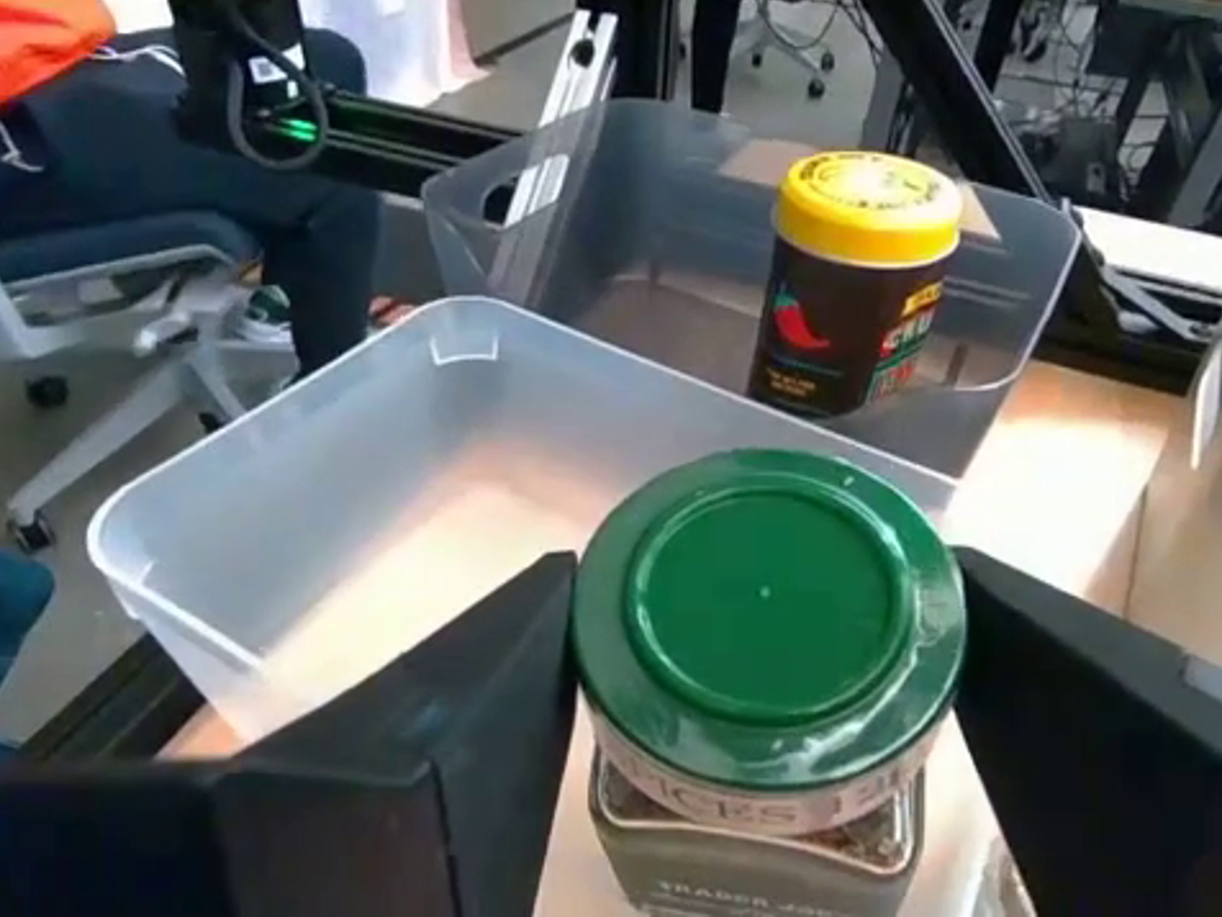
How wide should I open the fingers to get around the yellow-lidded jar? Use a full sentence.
Width-wise, the yellow-lidded jar comes in at 48mm.

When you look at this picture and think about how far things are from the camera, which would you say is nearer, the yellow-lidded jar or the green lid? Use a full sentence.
Depth-wise, of the yellow-lidded jar and the green lid, the nearer is the green lid.

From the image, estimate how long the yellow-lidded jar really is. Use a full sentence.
At full length, the yellow-lidded jar measures close to 73mm.

